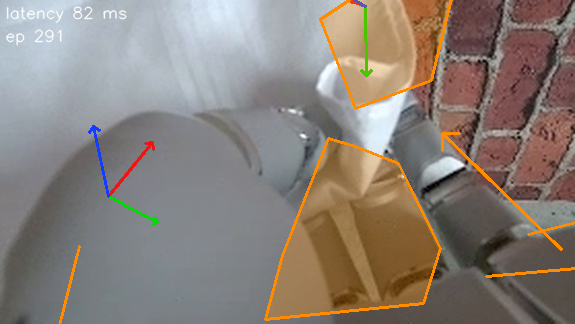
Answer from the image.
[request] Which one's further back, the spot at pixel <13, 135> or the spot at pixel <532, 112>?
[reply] The spot at pixel <532, 112> sits farther back.
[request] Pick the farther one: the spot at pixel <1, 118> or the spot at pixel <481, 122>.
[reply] My answer is the spot at pixel <481, 122>.
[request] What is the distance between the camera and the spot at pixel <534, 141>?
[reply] Around 74.0 cm.
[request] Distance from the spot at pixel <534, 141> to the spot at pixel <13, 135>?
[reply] About 75.6 cm, straight-line.
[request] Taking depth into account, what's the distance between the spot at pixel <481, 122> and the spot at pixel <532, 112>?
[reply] That's roughly 7.0 cm.
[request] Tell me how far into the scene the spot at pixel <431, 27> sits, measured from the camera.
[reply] Approximately 59.6 cm.
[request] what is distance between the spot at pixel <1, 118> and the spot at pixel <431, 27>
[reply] Roughly 53.7 cm.
